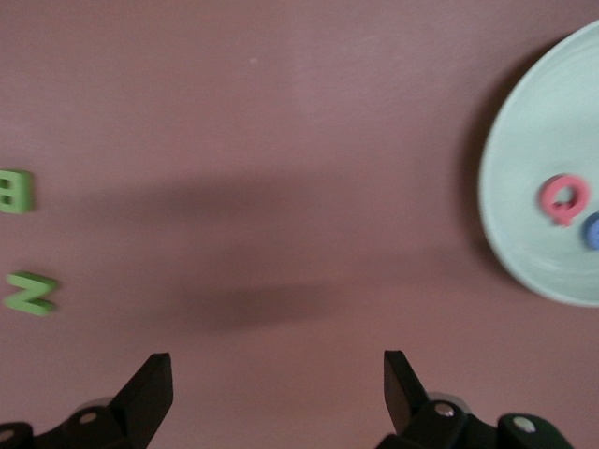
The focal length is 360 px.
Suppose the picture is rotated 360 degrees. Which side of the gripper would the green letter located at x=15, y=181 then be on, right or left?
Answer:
Left.
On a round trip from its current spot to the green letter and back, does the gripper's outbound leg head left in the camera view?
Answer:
Yes.
